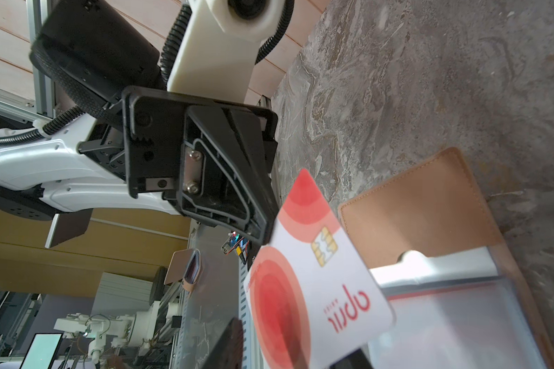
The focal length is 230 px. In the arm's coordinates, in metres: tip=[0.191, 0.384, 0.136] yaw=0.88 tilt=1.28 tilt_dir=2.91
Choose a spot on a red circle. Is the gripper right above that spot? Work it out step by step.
Red circle: at (281, 315)
Spot straight below the gripper: (289, 330)
Offset right in the image ≈ -0.003 m
Offset up in the image ≈ 0.005 m
Image right, in the arm's axes = (cos(yaw), sin(yaw)) = (cos(0.88), sin(0.88)) = (0.637, 0.771)
Image up, in the arm's axes = (-sin(yaw), cos(yaw)) = (-0.771, 0.637)
Move = offset right × image right + offset up × image up = -0.003 × (0.637, 0.771) + 0.005 × (-0.771, 0.637) = (-0.006, 0.001) m
Target = tip + move = (0.191, 0.384) + (-0.006, 0.001) = (0.185, 0.385) m
Length of the move = √((-0.006)² + 0.001²) = 0.006 m
Lined up (within 0.02 m)? 0.006 < 0.02, so yes
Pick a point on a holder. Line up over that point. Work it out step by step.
Holder: at (418, 207)
Spot straight below the gripper: (289, 330)
Offset right in the image ≈ 0.023 m
Offset up in the image ≈ 0.075 m
Image right, in the arm's axes = (cos(yaw), sin(yaw)) = (cos(0.88), sin(0.88)) = (0.637, 0.771)
Image up, in the arm's axes = (-sin(yaw), cos(yaw)) = (-0.771, 0.637)
Move = offset right × image right + offset up × image up = 0.023 × (0.637, 0.771) + 0.075 × (-0.771, 0.637) = (-0.043, 0.066) m
Target = tip + move = (0.191, 0.384) + (-0.043, 0.066) = (0.148, 0.450) m
Length of the move = √((-0.043)² + 0.066²) = 0.079 m
Lined up to begin with (within 0.02 m)? 0.079 ≥ 0.02, so no
